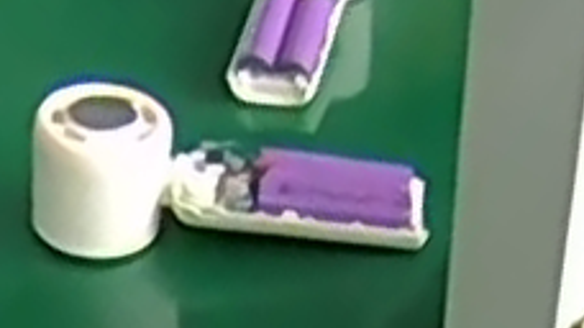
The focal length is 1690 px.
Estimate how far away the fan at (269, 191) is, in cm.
70.8
